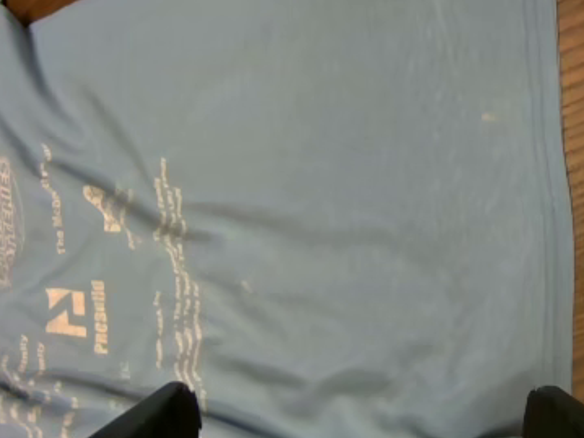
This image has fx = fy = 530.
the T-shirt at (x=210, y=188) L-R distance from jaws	Left by 10.2 centimetres
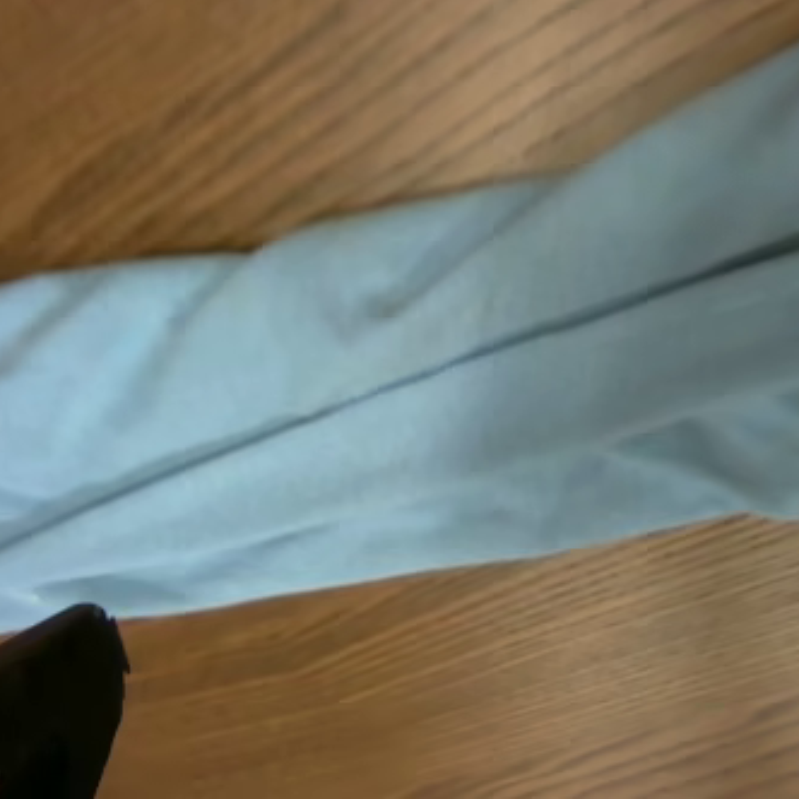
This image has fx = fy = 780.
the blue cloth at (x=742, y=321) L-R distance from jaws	Right by 8.0 centimetres
